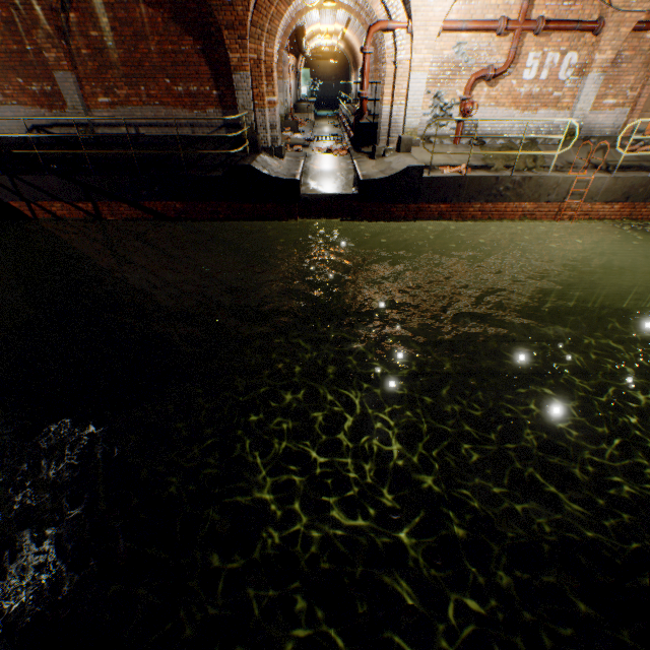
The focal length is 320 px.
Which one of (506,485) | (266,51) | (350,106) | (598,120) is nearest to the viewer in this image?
(506,485)

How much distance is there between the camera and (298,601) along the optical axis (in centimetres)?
553

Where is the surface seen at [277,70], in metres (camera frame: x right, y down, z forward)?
(-2.08, -11.22, 14.34)

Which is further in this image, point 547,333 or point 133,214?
point 547,333

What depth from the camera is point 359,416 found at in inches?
353

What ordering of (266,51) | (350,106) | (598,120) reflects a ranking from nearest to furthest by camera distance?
(266,51), (598,120), (350,106)

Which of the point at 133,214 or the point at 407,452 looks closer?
the point at 407,452

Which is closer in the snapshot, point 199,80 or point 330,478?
point 330,478

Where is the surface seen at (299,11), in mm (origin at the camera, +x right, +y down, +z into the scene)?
(-1053, -12736, 13211)

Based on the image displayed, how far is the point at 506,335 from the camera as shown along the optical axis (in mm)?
10922

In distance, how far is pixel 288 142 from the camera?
13.9 m

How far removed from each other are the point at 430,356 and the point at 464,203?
15.4 ft

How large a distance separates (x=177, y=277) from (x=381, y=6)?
9515 millimetres

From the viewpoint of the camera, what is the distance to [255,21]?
8.54m

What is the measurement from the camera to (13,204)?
30.4 ft

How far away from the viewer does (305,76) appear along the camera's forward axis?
27.8 metres

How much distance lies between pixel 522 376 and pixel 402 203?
6.38m

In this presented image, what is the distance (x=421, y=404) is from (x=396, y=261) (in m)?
4.45

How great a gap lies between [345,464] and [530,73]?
39.2 feet

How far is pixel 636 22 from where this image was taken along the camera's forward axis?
839 cm

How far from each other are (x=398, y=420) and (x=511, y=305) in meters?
6.16

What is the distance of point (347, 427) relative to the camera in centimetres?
871

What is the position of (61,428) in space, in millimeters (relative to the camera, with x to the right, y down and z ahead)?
(-6880, 2691, 8484)
